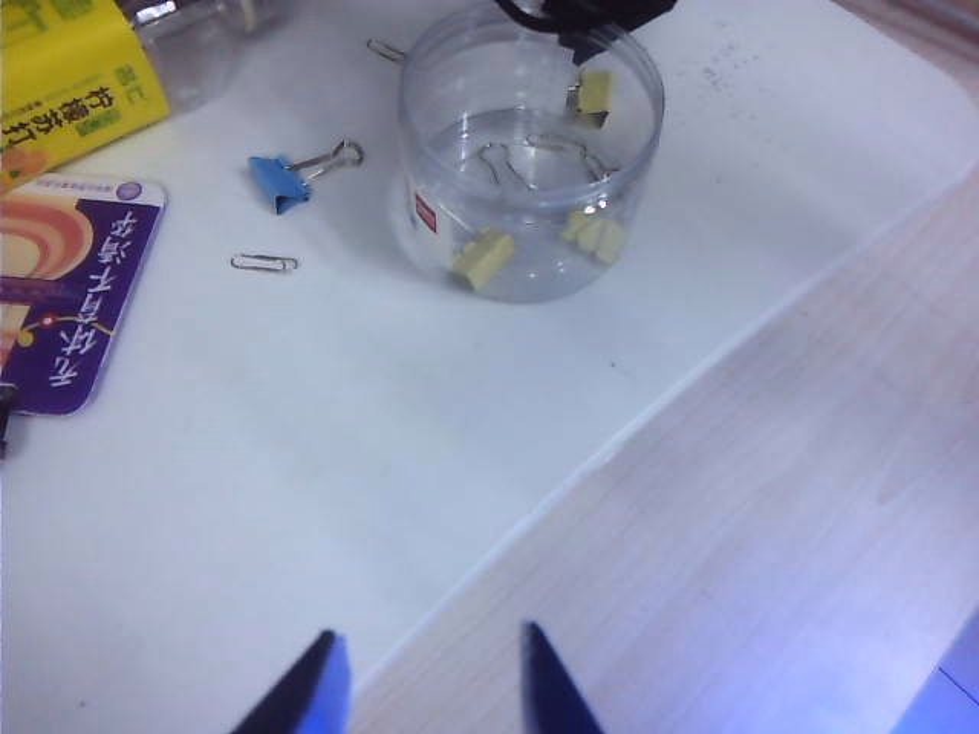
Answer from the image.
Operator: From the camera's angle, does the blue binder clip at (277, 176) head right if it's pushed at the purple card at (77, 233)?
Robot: no
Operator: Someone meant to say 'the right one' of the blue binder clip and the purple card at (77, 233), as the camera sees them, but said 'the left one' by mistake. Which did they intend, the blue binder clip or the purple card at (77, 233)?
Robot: the blue binder clip
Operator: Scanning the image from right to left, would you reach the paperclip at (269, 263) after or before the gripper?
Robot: after
